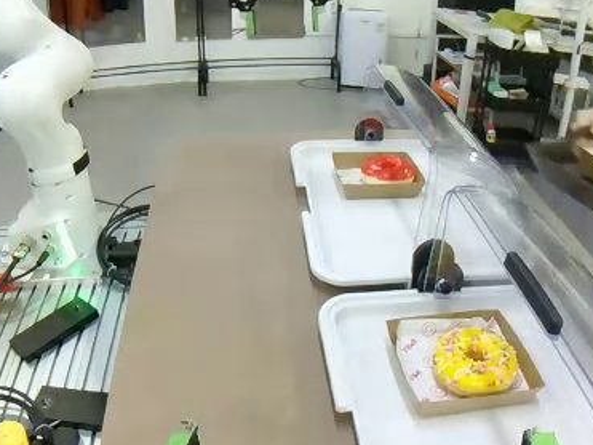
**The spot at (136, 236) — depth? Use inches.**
43.4

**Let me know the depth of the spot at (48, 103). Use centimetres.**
86.8

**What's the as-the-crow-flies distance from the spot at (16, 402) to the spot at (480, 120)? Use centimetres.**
313.6

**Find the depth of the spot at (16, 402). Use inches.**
28.4

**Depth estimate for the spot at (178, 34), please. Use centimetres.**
399.9

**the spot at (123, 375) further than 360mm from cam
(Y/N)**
Y

